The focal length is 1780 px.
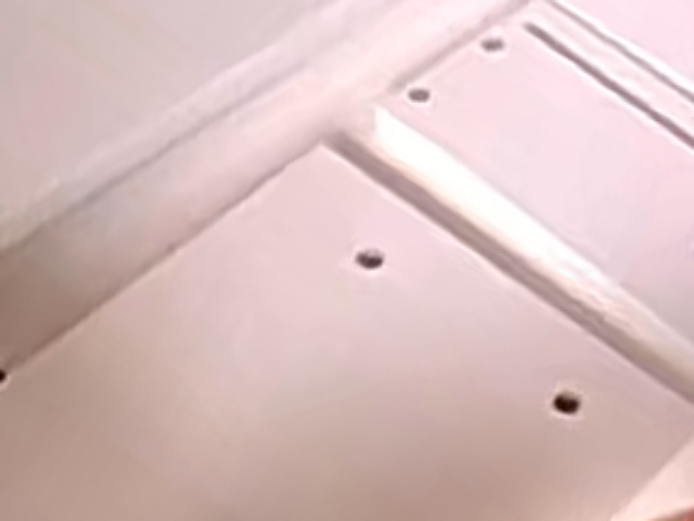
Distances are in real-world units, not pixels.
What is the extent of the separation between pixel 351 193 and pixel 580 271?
0.364 feet

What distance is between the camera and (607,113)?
84.4 centimetres

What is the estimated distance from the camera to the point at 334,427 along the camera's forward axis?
0.739m

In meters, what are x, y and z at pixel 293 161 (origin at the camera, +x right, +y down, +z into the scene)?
(-0.024, -0.046, 0.846)

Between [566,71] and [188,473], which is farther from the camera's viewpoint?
[566,71]

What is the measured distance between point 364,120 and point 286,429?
179 millimetres

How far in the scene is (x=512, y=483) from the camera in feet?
2.343

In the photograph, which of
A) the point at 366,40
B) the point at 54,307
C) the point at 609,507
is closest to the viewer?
the point at 609,507

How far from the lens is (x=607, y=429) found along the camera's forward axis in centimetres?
73.1

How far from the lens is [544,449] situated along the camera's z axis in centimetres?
72.6

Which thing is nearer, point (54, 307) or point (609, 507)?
point (609, 507)

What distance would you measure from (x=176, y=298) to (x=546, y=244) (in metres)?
0.165

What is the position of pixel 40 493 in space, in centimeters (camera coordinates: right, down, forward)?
(-12.2, 9.3, 72.9)

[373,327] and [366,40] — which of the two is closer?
[373,327]

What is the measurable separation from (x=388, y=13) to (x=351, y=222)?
0.128m

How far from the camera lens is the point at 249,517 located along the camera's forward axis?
715mm

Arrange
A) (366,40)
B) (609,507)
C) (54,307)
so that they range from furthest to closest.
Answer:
(366,40)
(54,307)
(609,507)

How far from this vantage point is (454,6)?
2.886ft

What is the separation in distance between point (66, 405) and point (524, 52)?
10.95 inches

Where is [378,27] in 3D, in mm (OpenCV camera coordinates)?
(16, -112, 873)

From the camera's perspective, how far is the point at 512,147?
83.0 cm

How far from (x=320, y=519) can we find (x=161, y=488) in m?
0.066

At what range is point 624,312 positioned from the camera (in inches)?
30.39
